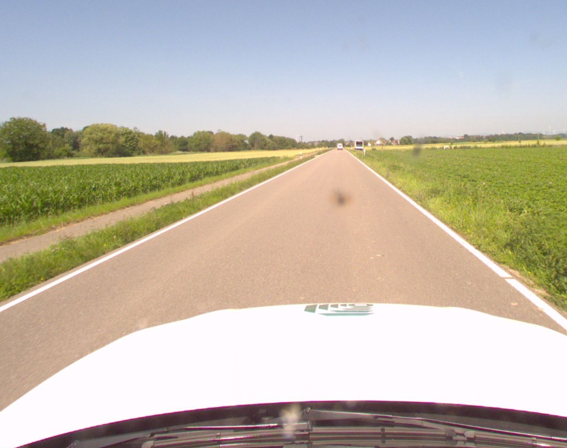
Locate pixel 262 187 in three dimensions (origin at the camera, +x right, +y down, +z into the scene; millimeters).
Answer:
(-813, -1502, 17591)

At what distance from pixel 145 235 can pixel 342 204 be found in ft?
15.5

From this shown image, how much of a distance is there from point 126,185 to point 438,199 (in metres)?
13.8

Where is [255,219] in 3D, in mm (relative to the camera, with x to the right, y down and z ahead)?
(-562, -120, 9359)

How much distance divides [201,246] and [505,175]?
1756 cm

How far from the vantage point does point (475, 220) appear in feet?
24.1

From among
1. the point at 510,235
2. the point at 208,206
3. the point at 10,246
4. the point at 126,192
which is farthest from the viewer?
the point at 126,192

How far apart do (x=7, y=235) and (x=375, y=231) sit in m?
9.23

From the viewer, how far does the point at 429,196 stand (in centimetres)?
1096

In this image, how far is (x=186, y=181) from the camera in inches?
1015

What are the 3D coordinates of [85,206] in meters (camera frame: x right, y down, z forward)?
(-6.95, -0.71, 16.23)

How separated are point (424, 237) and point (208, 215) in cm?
572

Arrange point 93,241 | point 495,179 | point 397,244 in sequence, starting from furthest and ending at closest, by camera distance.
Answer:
point 495,179 → point 93,241 → point 397,244

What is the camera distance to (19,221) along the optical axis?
14.0m

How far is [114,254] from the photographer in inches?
291

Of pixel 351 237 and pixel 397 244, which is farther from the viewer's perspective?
pixel 351 237

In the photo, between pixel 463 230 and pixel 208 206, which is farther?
pixel 208 206

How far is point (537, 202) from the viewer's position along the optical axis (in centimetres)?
967

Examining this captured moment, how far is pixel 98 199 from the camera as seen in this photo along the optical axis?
17.0 metres

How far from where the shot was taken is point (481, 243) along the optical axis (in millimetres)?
6226

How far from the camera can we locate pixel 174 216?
10621 millimetres

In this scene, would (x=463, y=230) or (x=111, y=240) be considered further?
(x=111, y=240)

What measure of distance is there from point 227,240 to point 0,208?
8.31 meters
